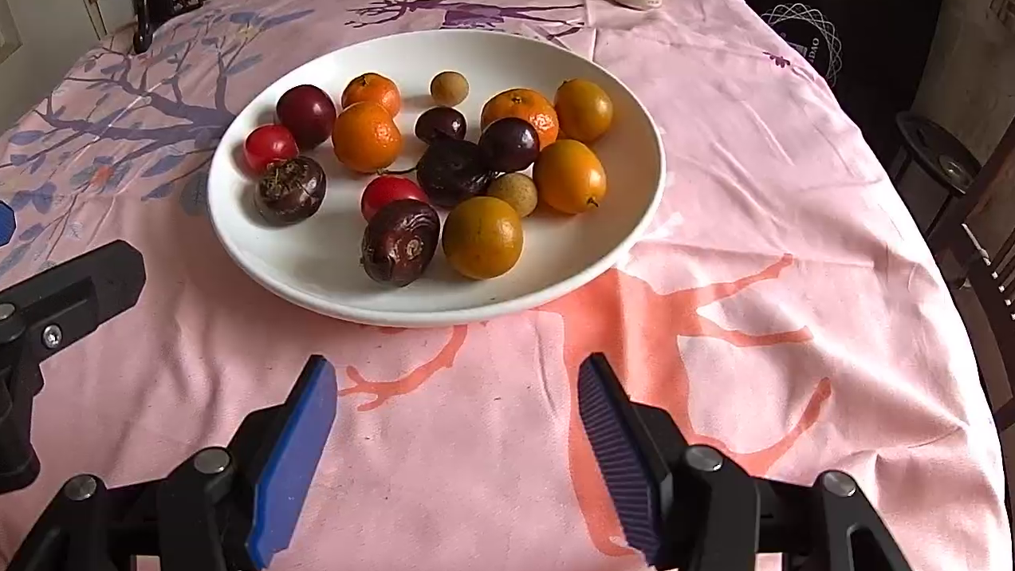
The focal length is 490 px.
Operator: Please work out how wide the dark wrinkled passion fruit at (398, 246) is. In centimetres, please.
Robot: About 3.2 centimetres.
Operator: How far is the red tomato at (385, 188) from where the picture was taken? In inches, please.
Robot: About 9.2 inches.
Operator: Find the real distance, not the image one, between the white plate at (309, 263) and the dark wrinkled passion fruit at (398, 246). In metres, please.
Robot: About 0.059 metres.
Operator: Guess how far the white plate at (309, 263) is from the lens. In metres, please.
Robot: About 0.235 metres.
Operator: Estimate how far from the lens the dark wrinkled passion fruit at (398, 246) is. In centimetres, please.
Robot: About 20.3 centimetres.
